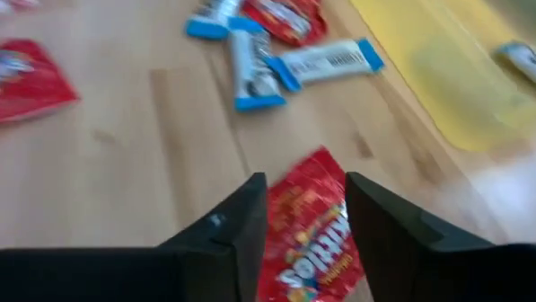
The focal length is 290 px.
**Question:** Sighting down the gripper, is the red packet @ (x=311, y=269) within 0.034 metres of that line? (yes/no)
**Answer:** No.

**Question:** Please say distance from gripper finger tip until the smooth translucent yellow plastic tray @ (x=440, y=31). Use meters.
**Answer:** Approx. 0.263 metres.

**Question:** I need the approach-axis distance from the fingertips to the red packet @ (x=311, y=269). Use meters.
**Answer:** Approx. 0.022 metres.

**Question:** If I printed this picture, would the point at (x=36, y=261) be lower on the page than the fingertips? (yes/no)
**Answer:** Yes.

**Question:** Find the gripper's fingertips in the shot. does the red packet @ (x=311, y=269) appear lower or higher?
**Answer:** Lower.

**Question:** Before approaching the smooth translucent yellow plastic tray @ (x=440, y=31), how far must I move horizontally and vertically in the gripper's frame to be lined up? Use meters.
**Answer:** 0.144 metres to the right, 0.054 metres up.

